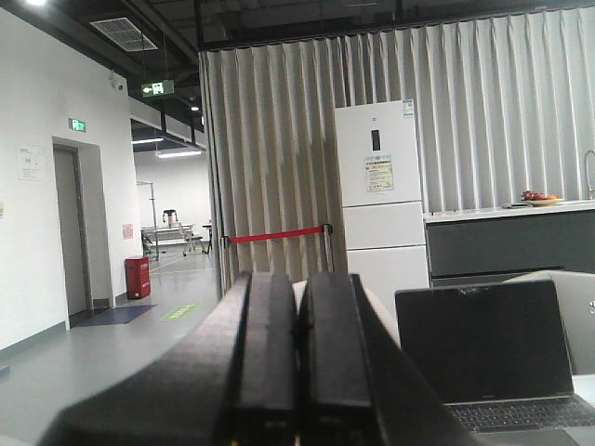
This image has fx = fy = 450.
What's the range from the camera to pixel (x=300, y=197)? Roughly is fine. Around 4179 millimeters
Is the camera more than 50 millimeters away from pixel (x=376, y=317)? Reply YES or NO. YES
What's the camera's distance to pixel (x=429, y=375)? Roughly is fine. Around 855 millimeters
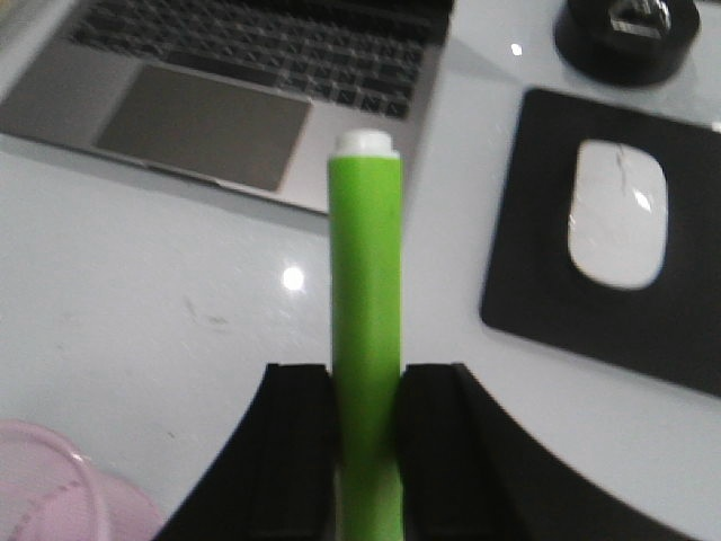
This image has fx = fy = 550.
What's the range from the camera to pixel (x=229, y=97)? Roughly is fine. Around 416 millimeters
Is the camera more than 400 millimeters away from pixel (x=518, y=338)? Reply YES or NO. NO
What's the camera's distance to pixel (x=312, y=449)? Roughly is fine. Around 85 millimeters
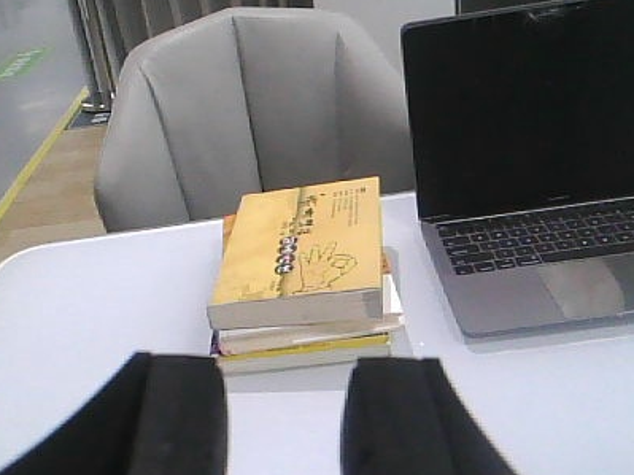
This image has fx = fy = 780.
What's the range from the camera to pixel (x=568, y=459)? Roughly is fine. Around 534 millimeters
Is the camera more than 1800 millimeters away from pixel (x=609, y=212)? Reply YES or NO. NO
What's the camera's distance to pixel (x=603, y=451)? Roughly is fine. Around 537 millimeters
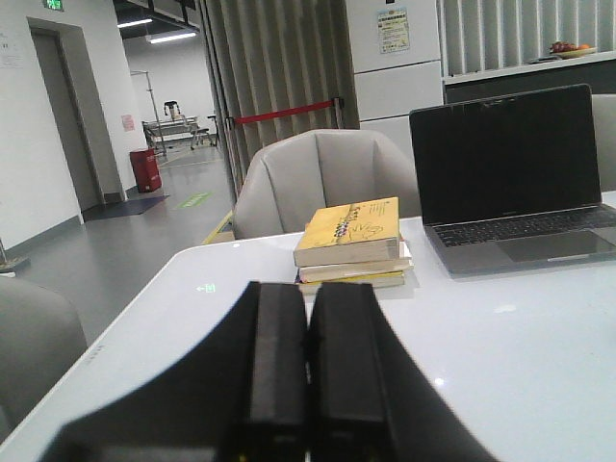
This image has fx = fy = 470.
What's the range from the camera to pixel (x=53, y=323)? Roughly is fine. Around 754 millimeters
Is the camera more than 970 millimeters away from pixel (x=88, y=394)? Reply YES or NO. NO
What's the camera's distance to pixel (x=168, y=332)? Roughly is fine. Around 613 millimeters
